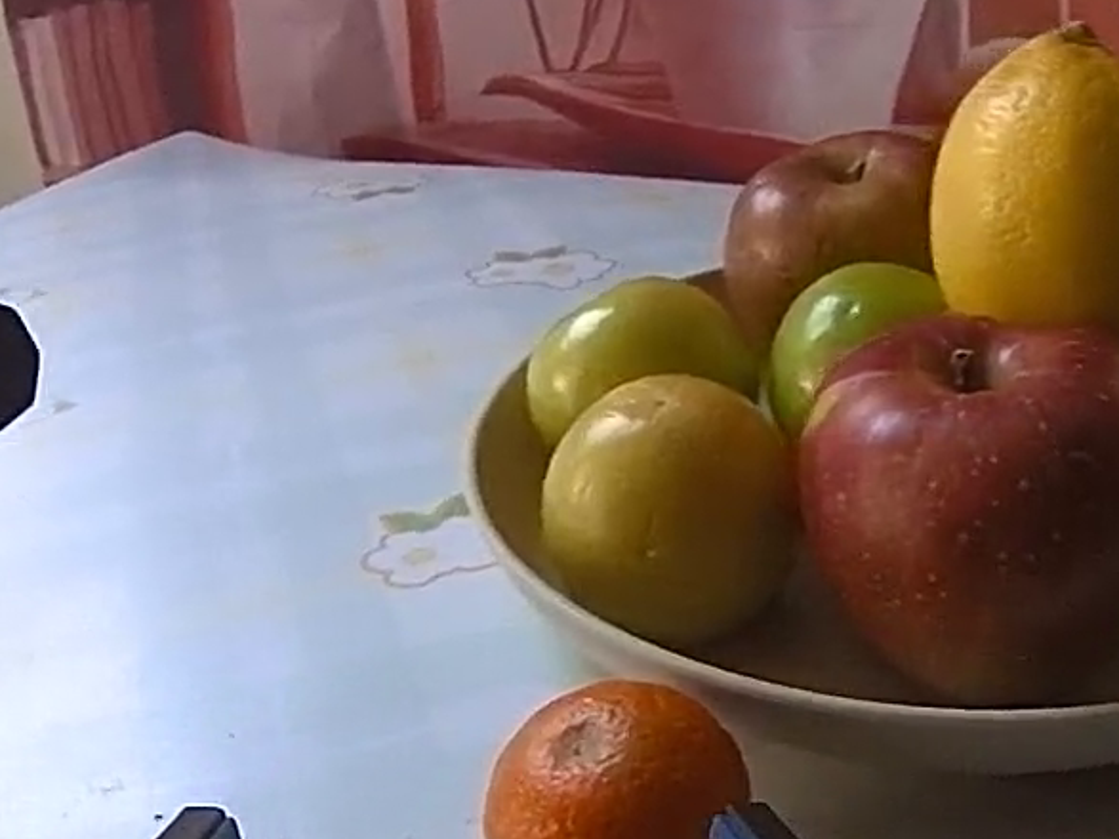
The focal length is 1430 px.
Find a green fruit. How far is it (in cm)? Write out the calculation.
Location: (649, 325)
Edges: (525, 381), (737, 326)
Size in the image = sqrt((737 - 525)^2 + (381 - 326)^2) = 219 px
Physical size: about 4.4 cm
Distance from the camera = focal length * physical size / size in the image = 1430 * 4.4 / 219 = 28.7 cm
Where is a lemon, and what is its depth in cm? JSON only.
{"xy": [1072, 195], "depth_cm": 21.7}
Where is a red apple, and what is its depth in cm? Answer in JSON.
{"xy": [988, 479], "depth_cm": 19.3}
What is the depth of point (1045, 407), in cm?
19.5
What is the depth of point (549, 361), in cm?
28.8
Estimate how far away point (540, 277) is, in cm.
43.8
